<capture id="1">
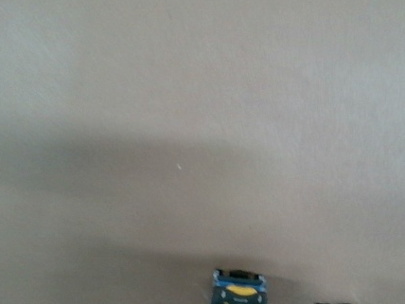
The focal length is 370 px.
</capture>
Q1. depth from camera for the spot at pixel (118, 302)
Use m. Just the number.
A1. 0.220

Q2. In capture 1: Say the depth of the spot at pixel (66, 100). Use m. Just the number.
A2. 0.215

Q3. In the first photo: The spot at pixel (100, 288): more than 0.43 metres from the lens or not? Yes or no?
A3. no

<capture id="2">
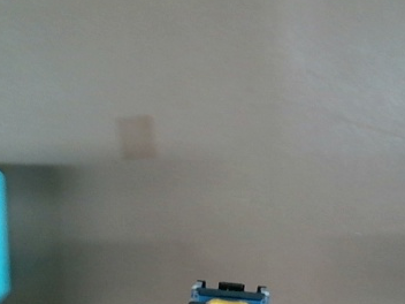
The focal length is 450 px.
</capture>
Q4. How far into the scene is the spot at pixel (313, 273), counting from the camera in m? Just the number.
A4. 0.314

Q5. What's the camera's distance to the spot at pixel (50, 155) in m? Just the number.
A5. 0.321

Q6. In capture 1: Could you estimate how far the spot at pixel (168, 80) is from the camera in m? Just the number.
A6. 0.210

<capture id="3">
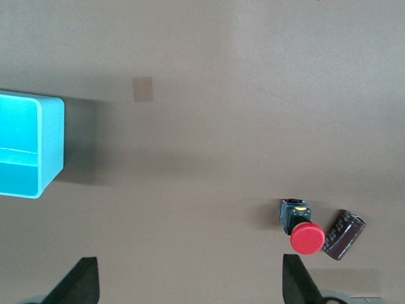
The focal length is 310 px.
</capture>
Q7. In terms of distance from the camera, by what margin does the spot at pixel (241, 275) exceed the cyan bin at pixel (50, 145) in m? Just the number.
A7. 0.093

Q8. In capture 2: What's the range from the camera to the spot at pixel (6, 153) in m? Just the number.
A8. 0.322

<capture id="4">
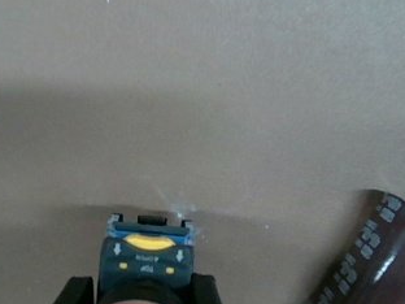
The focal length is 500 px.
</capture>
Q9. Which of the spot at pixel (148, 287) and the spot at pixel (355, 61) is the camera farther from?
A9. spot at pixel (355, 61)

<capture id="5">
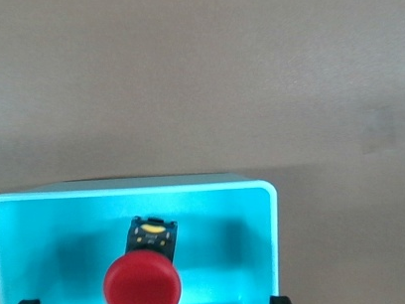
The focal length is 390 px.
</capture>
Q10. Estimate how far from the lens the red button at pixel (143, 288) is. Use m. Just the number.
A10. 0.179

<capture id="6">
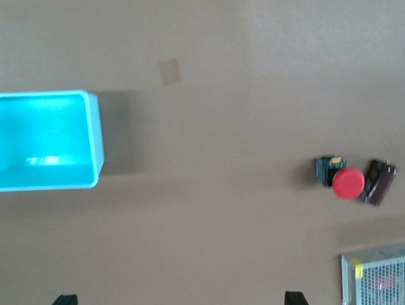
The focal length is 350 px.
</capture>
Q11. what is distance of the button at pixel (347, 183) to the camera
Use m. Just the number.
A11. 0.409

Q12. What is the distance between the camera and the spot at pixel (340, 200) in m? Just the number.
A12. 0.496

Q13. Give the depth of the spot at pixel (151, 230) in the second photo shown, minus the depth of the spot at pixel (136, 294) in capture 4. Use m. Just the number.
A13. 0.189

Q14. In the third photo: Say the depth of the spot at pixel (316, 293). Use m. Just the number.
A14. 0.116

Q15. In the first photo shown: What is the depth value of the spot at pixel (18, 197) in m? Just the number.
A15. 0.220

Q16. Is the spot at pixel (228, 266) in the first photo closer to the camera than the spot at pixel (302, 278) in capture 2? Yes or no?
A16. yes

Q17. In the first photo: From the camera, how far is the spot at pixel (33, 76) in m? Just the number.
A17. 0.215

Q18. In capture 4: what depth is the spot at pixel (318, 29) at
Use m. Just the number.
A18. 0.195

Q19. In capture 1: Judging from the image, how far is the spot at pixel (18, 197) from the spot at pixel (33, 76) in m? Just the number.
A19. 0.070

